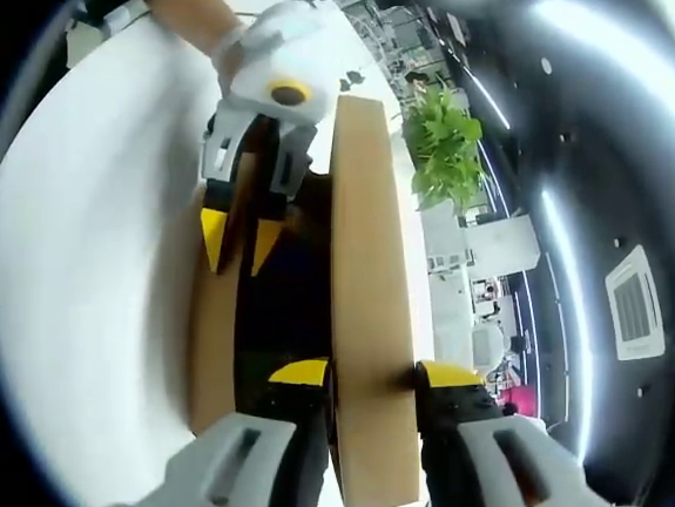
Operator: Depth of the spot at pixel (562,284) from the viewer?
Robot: Estimated at 3.2 m.
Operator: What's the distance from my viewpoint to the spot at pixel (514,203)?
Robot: The spot at pixel (514,203) sits about 4.5 m away.
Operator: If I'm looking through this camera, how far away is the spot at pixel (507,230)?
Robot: Its depth is about 4.6 m.
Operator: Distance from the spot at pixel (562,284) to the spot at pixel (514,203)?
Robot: Best guess: 2.2 m.
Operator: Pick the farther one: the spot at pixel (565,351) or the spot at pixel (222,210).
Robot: It's the spot at pixel (565,351).
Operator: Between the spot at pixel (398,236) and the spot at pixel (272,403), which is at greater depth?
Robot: The spot at pixel (398,236) is the more distant one.
